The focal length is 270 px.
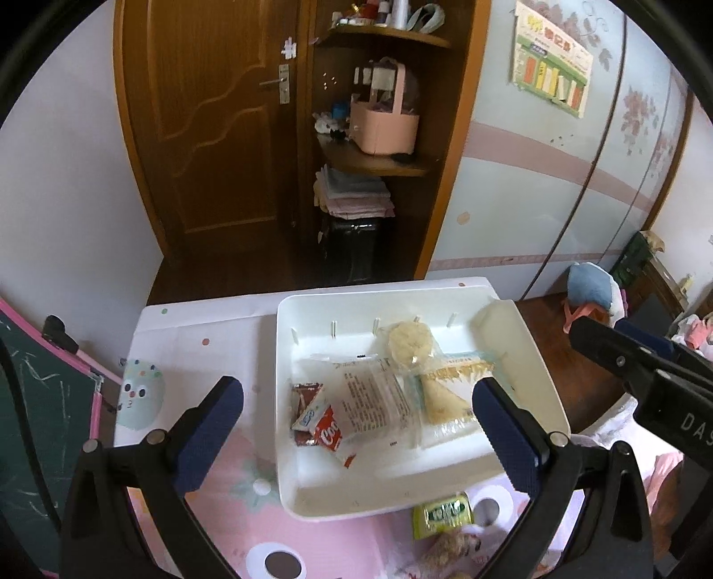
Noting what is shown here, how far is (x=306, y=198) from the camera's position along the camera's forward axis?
1308 mm

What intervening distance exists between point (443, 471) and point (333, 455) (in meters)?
0.133

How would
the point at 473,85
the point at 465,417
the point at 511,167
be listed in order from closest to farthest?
the point at 465,417 < the point at 473,85 < the point at 511,167

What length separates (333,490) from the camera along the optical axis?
25.3 cm

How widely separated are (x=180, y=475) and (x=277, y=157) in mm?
1344

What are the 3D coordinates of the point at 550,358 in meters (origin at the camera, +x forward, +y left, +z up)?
(1.179, -1.050, -0.303)

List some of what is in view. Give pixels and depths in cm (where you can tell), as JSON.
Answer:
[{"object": "pink basket", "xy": [383, 125], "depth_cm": 70.1}, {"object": "white tray", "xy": [312, 499], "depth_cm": 24.2}, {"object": "red-and-white snack pack", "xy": [319, 419], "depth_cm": 28.0}, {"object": "small green packet", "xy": [441, 512], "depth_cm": 22.5}, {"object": "yellow cake pack", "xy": [450, 397], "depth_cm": 31.1}, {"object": "clear printed packet", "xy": [374, 397]}]

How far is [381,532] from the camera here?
22.3cm

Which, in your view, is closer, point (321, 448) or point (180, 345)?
point (321, 448)

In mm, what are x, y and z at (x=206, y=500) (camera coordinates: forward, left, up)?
(224, 175, -235)

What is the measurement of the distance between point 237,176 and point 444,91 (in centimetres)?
101.2

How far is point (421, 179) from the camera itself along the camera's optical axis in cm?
79.9

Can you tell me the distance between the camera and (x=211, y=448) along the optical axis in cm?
7.6

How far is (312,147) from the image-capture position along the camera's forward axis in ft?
3.682

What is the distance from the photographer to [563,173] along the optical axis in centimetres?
75.3

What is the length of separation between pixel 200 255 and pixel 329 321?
141.9 cm

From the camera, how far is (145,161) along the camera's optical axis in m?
0.916

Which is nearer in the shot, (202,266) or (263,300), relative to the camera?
(263,300)
